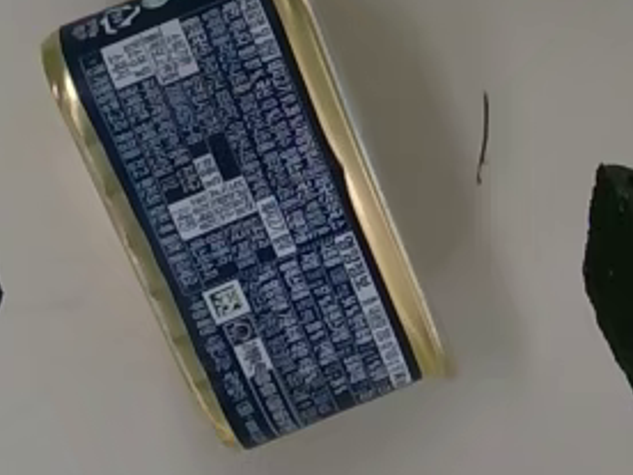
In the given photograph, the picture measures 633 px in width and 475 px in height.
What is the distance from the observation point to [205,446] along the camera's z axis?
23.5cm

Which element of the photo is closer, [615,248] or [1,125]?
[615,248]

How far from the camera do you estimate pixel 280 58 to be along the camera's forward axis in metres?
0.165

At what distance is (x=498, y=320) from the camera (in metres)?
0.241

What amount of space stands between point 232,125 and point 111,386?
0.092 meters

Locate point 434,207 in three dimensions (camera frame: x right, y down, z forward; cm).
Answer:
(3.1, -0.8, 23.2)

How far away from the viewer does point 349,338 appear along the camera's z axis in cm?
17.8

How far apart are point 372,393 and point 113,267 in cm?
7.6

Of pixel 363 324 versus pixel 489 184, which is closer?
pixel 363 324

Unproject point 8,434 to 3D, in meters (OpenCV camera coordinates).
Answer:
(-0.076, 0.049, 0.227)

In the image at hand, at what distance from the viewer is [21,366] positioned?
0.224 meters

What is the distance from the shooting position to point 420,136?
0.228m

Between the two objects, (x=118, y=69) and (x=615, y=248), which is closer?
(x=615, y=248)

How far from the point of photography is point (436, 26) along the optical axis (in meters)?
0.224

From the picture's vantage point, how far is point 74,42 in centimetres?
16.6

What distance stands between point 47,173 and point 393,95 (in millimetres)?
86
